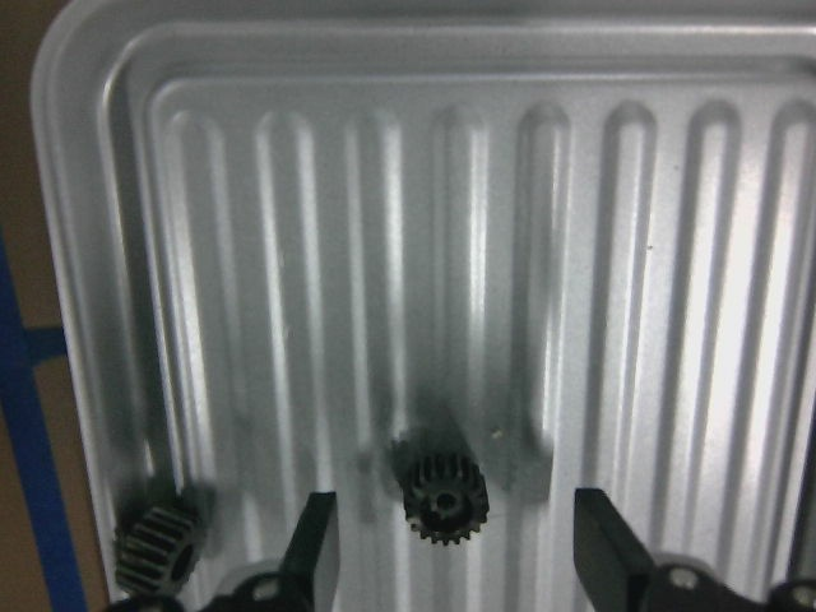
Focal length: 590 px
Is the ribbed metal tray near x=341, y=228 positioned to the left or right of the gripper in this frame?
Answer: left
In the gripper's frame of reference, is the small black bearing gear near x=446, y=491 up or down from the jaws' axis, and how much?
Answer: up by 1.1 centimetres
